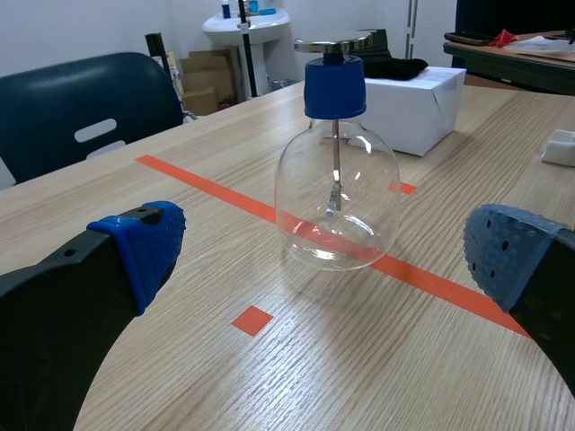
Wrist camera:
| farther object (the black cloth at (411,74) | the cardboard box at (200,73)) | the cardboard box |
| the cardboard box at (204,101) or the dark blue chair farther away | the cardboard box |
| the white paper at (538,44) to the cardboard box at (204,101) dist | 2.174 meters |
